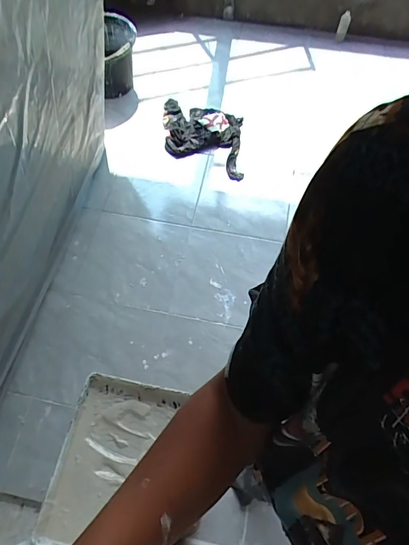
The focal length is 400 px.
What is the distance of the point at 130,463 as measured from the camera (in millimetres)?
883

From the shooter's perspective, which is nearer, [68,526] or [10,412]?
[68,526]

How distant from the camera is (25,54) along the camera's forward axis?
867 millimetres

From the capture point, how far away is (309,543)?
400mm

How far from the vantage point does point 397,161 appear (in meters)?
0.202

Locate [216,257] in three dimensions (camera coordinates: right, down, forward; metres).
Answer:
(0.050, -0.058, 1.594)

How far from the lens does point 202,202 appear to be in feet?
5.637

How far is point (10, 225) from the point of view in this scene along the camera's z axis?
1063 millimetres

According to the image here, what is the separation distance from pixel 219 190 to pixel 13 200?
0.905 metres

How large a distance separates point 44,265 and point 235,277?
0.702m

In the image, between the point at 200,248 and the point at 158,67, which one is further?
the point at 158,67

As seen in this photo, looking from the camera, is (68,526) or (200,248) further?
(200,248)

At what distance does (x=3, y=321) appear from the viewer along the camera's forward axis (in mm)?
1169

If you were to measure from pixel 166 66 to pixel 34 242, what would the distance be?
1.101m

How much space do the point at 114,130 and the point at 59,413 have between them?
4.238 feet

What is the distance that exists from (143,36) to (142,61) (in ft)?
0.430

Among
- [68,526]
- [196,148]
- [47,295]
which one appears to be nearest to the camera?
[68,526]

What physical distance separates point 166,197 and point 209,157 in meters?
0.277

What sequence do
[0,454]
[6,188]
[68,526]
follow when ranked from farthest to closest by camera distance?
[0,454]
[6,188]
[68,526]

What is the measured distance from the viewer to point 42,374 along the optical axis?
1.383 metres

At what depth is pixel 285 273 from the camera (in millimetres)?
270

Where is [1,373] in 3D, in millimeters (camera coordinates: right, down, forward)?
(-645, 321, 1268)

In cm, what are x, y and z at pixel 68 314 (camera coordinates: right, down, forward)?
(-50.0, 15.5, 147.1)
